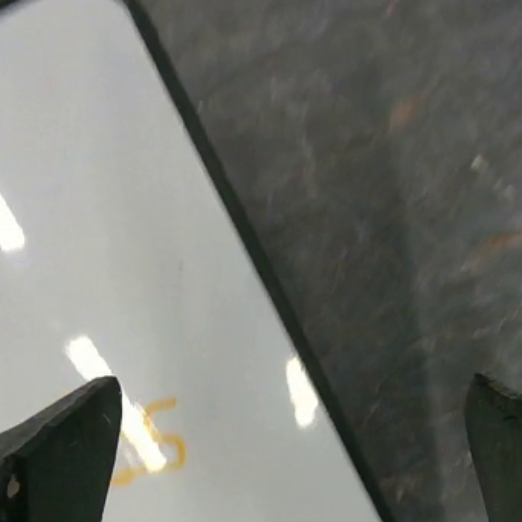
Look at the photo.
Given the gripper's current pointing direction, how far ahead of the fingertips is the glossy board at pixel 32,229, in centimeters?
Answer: That'd be 9.3 centimeters.
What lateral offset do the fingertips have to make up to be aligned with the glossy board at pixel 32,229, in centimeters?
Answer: For the glossy board at pixel 32,229: 10.1 centimeters left.
